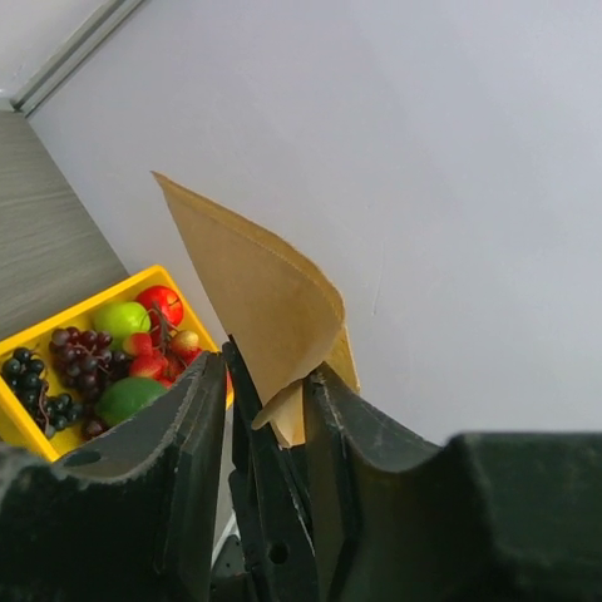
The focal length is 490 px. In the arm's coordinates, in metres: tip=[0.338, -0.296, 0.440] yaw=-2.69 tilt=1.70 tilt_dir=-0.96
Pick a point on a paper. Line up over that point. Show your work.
Paper: at (274, 300)
Where the gripper would land: (262, 363)
Error right in the image ≈ -0.016 m, ignoring height (the point only appears right of the landing spot because of the viewpoint)
Error up in the image ≈ 0.002 m
Image right, in the arm's axes = (cos(yaw), sin(yaw)) = (cos(-2.69), sin(-2.69)) = (-0.900, -0.436)
Image up, in the arm's axes = (-sin(yaw), cos(yaw)) = (0.436, -0.900)
Move = error right × image right + error up × image up = -0.016 × (-0.900, -0.436) + 0.002 × (0.436, -0.900) = (0.015, 0.005) m
Goal = tip + move = (0.338, -0.296) + (0.015, 0.005) = (0.353, -0.291) m
Distance to move = √(0.015² + 0.005²) = 0.016 m
Lined up before moving (within 0.02 m)? 0.016 < 0.02, so yes
